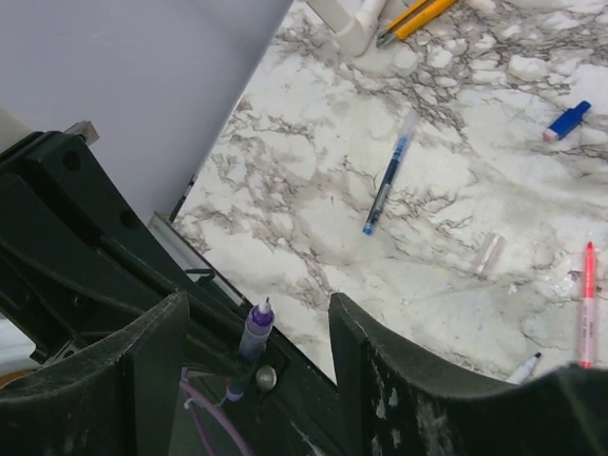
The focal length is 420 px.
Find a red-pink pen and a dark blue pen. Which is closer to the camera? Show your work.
Red-pink pen: pixel (588, 314), depth ≈ 31.0 cm
Dark blue pen: pixel (407, 129), depth ≈ 45.6 cm
Comparison: 31.0 < 45.6
Closer: red-pink pen
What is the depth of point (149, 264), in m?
0.174
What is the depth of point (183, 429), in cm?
55.4
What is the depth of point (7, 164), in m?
0.155
